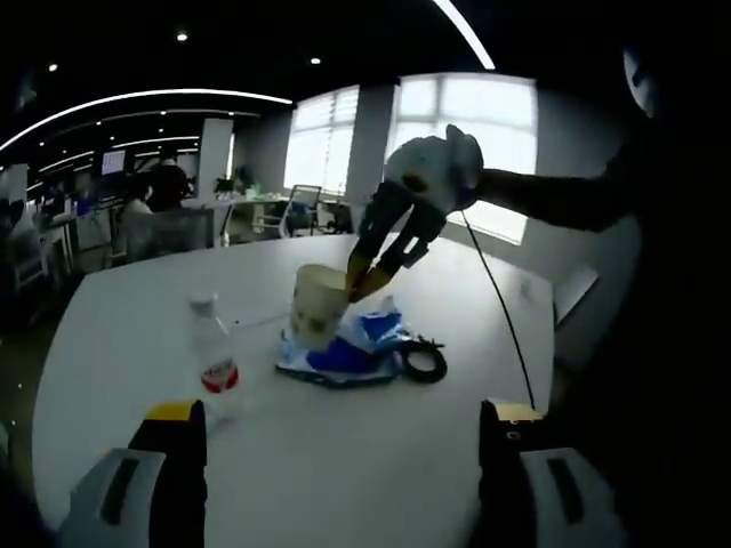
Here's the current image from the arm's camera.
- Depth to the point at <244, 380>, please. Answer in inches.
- The camera is 13.3in from the point at <244, 380>.
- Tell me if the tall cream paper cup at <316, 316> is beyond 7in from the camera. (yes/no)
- yes
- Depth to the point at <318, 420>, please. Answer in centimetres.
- 29.6cm or so.
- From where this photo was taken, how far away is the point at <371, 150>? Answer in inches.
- It's roughly 112.1in from the lens.
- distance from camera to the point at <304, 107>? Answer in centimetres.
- Close to 360.5cm.
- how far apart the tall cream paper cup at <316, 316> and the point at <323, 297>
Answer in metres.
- Around 0.024m.
